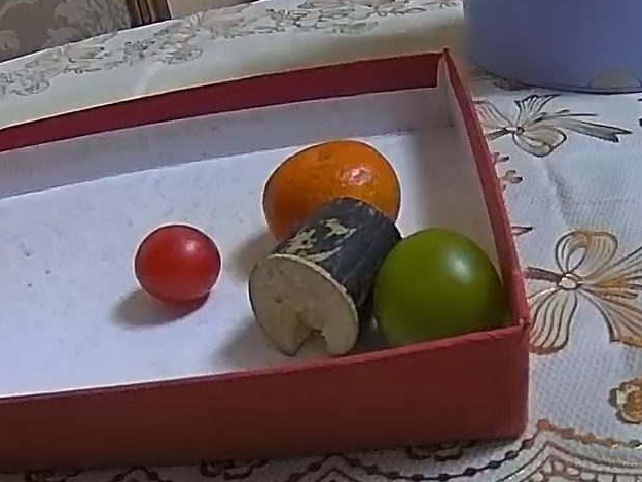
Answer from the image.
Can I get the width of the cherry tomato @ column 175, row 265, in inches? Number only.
1.1

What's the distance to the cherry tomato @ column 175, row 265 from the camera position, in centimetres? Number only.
23.6

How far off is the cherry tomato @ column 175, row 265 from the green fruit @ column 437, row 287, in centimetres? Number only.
8.9

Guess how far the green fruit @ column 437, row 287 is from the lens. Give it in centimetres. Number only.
19.1

